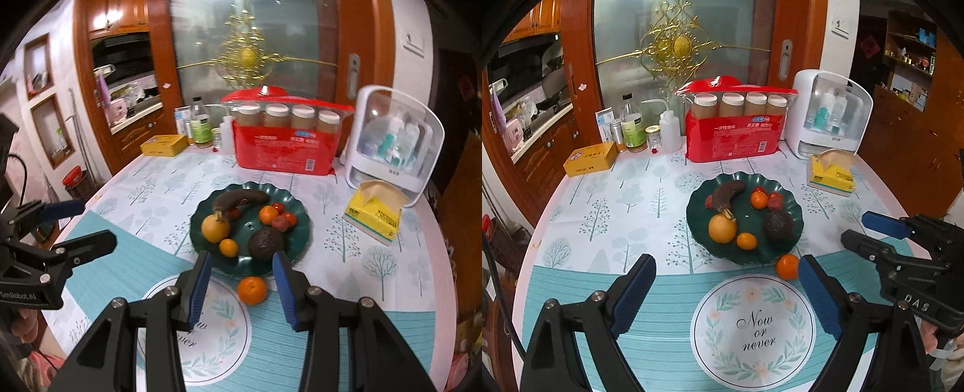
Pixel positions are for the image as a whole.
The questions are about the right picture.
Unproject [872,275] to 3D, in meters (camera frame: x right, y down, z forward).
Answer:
(0.326, 0.167, 0.296)

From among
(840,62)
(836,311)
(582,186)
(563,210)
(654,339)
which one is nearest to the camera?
(836,311)

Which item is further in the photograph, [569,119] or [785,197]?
[569,119]

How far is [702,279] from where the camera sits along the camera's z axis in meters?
0.304

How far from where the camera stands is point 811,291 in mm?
86

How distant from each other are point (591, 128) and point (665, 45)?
399 mm

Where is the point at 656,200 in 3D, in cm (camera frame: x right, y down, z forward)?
(-15.7, 0.9, 43.2)

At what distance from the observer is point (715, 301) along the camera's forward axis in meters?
0.276

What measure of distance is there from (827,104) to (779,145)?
0.774ft

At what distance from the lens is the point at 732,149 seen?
0.530 m

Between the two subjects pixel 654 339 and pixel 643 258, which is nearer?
pixel 643 258

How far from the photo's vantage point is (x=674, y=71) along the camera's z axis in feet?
1.729

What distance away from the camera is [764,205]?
0.396m

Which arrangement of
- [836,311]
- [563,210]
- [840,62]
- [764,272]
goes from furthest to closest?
[840,62] → [563,210] → [764,272] → [836,311]

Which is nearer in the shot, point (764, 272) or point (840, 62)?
point (764, 272)

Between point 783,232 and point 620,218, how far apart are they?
0.344 m

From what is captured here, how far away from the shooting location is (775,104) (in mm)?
464

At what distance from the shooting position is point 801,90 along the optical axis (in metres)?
0.459

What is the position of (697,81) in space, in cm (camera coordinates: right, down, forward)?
(-6.2, -27.7, 40.3)

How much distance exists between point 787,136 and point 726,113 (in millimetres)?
274

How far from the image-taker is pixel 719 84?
0.415 m

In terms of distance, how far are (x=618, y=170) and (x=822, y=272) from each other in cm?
57.3

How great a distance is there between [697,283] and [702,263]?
1.62 inches
